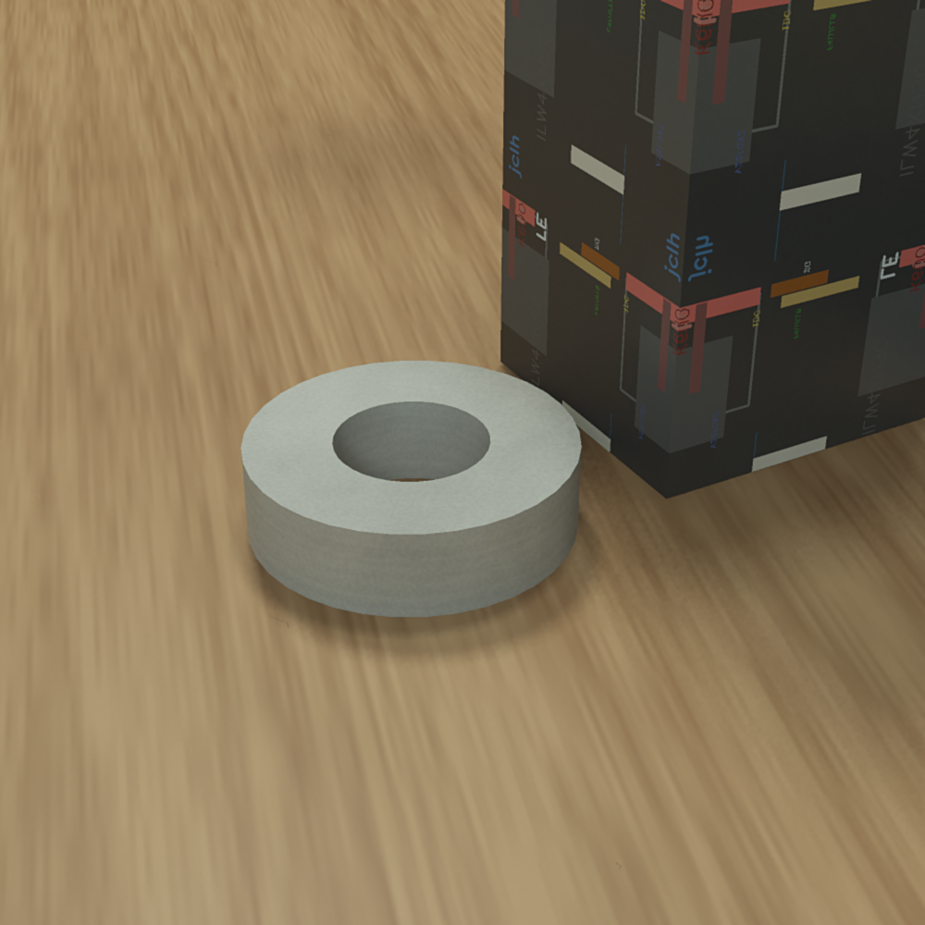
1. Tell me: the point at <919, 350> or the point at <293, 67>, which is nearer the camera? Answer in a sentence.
The point at <919, 350> sits closer.
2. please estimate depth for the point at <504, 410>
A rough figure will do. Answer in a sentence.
The camera is 347 mm from the point at <504, 410>.
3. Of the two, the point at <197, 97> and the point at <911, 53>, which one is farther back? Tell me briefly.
The point at <197, 97>, I'd say.
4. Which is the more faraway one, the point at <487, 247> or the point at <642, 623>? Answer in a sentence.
The more distant is the point at <487, 247>.
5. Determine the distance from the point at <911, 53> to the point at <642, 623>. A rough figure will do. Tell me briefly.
Roughly 124 mm in a straight line.
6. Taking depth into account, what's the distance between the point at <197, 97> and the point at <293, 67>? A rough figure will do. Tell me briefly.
Somewhere around 44 mm.
